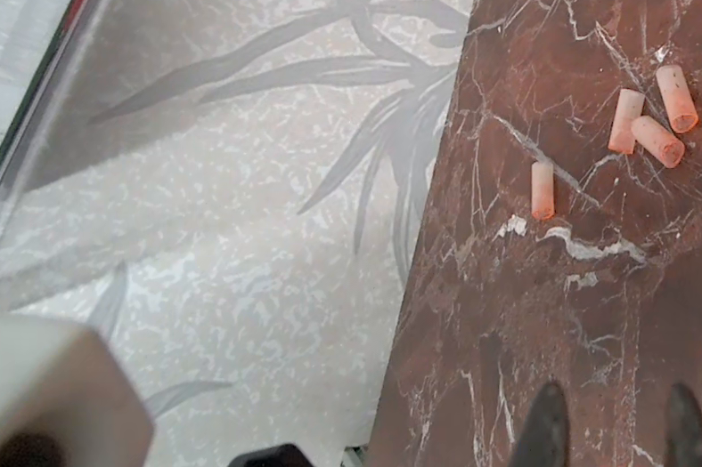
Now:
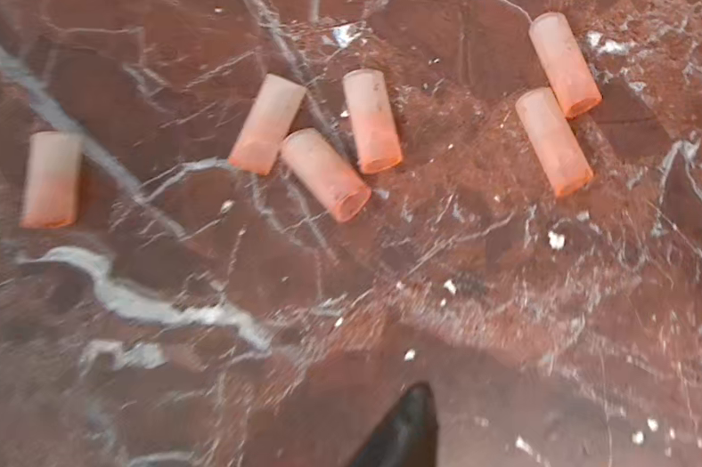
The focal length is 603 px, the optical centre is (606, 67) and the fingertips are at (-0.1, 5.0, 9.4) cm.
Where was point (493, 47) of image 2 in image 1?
out of view
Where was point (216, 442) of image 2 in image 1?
[626, 325]
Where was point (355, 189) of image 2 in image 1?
[670, 142]
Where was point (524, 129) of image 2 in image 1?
out of view
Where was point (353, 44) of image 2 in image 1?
[665, 58]
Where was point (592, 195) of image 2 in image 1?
out of view
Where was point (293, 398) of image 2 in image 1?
[660, 289]
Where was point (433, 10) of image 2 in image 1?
out of view
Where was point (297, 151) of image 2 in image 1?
[637, 128]
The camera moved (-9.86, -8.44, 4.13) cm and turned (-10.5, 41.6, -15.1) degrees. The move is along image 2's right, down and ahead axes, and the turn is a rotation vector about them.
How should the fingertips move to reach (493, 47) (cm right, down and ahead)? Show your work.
Match in image 1: out of view, so can't triangulate
Depth ≈ 24.5 cm
Right of the camera = (x − centre x) × depth ÷ focal length = (493 − 606) × 24.5 ÷ 603 = -4.6 cm
Down from the camera = (y − centre y) × depth ÷ focal length = (47 − 67) × 24.5 ÷ 603 = -0.8 cm
Offset = (right, down, depth) − fingertips = (-4.6, -0.8, 24.5) − (-0.1, 5.0, 9.4) = (-4.5, -5.8, 15.1) cm
Between the fingers? no
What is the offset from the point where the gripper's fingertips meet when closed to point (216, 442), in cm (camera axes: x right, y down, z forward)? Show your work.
Match in image 1: (626, 325)
Lens distortion: small
Corrected for the turn = (626, 325) rotated by (10.5, -41.6, 15.1) degrees = (45, 187)
Shift in y = 187 − 442 = -255 px
Pixels from centre = 187 − 67 = 120 px
Depth = (focal length × move down − pixels from centre × move ahead) ÷ shift = (603 × (-8.44) − 120 × 4.13) ÷ (-255) = (-5089.32 − 495.6) ÷ (-255) = -5584.92 ÷ (-255) = 21.9 cm
Right of the camera ≈ -14.2 cm
Down from the camera ≈ 12.8 cm
Offset = (right, down, depth) − fingertips = (-14.2, 12.8, 21.9) − (-0.1, 5.0, 9.4) = (-14.1, 7.8, 12.5) cm
Between the fingers? no
